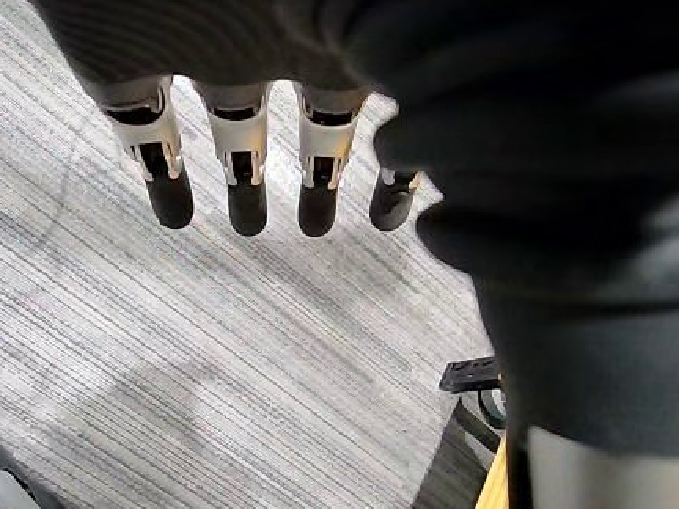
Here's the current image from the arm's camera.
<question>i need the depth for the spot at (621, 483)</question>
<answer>5.4 centimetres</answer>
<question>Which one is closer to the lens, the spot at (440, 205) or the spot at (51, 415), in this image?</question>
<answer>the spot at (440, 205)</answer>
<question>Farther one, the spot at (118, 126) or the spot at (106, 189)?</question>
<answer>the spot at (106, 189)</answer>
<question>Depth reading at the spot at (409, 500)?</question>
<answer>65.8 centimetres</answer>
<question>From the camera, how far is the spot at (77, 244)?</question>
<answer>53.8 centimetres</answer>
